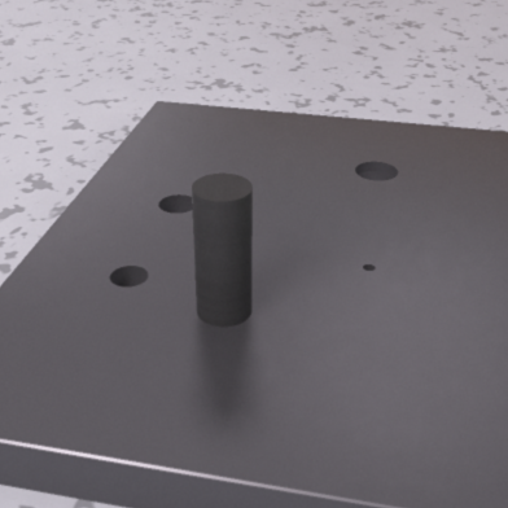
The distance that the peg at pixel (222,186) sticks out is 41 mm.
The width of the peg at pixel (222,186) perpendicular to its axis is 17 mm.
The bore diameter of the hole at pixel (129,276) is 12 mm.
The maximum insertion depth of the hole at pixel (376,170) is 4 mm.
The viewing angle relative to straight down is 58 deg.
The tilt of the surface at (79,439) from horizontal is 0 deg.
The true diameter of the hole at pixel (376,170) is 17 mm.
